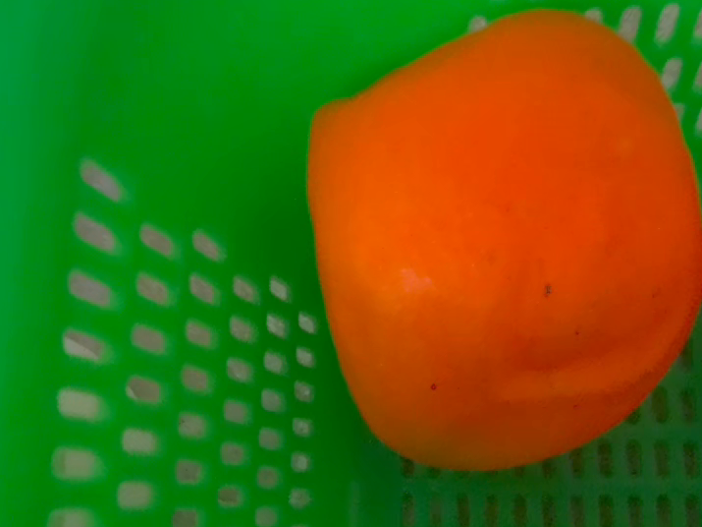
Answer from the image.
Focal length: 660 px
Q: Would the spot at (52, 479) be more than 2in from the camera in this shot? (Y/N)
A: Y
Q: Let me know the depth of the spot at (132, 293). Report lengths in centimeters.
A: 10.5cm
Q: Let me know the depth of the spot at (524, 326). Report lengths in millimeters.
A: 98mm
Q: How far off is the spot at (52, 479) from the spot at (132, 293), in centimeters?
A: 2.8cm
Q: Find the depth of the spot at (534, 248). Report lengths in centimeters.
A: 9.7cm
